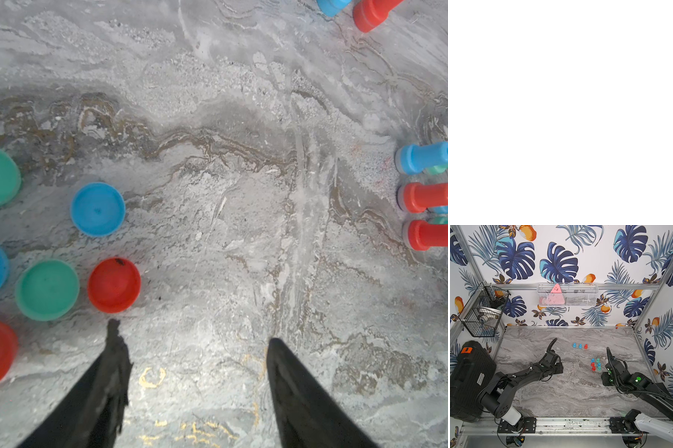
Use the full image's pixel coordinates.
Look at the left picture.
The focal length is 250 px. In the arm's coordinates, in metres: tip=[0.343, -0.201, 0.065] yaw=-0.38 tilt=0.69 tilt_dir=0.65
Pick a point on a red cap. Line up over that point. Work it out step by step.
Red cap: pixel (114, 284)
Where the gripper would land: (161, 315)
Gap right in the image ≈ -0.027 m
Gap up in the image ≈ 0.018 m
Image right, in the arm's axes = (cos(yaw), sin(yaw)) = (cos(-0.38), sin(-0.38)) = (0.929, -0.371)
Image up, in the arm's axes = (-sin(yaw), cos(yaw)) = (0.371, 0.929)
Move = gap right · image right + gap up · image up = -0.027 · (0.929, -0.371) + 0.018 · (0.371, 0.929) = (-0.018, 0.027) m
Goal = tip + move = (0.343, -0.201) + (-0.018, 0.027) = (0.325, -0.174) m
Distance to move = √((-0.018)² + 0.027²) = 0.032 m
Lined up before moving (within 0.02 m)? 0.032 ≥ 0.02, so no
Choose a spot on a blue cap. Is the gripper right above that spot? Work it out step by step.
Blue cap: pixel (97, 210)
Where the gripper would land: (161, 315)
Gap right in the image ≈ -0.036 m
Gap up in the image ≈ 0.055 m
Image right, in the arm's axes = (cos(yaw), sin(yaw)) = (cos(-0.38), sin(-0.38)) = (0.929, -0.371)
Image up, in the arm's axes = (-sin(yaw), cos(yaw)) = (0.371, 0.929)
Move = gap right · image right + gap up · image up = -0.036 · (0.929, -0.371) + 0.055 · (0.371, 0.929) = (-0.013, 0.064) m
Goal = tip + move = (0.343, -0.201) + (-0.013, 0.064) = (0.330, -0.137) m
Distance to move = √((-0.013)² + 0.064²) = 0.065 m
Lined up (within 0.02 m)? 0.065 ≥ 0.02, so no
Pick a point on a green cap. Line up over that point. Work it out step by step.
Green cap: pixel (46, 290)
Where the gripper would land: (161, 315)
Gap right in the image ≈ -0.057 m
Gap up in the image ≈ 0.017 m
Image right, in the arm's axes = (cos(yaw), sin(yaw)) = (cos(-0.38), sin(-0.38)) = (0.929, -0.371)
Image up, in the arm's axes = (-sin(yaw), cos(yaw)) = (0.371, 0.929)
Move = gap right · image right + gap up · image up = -0.057 · (0.929, -0.371) + 0.017 · (0.371, 0.929) = (-0.047, 0.037) m
Goal = tip + move = (0.343, -0.201) + (-0.047, 0.037) = (0.296, -0.164) m
Distance to move = √((-0.047)² + 0.037²) = 0.060 m
Lined up before moving (within 0.02 m)? 0.060 ≥ 0.02, so no
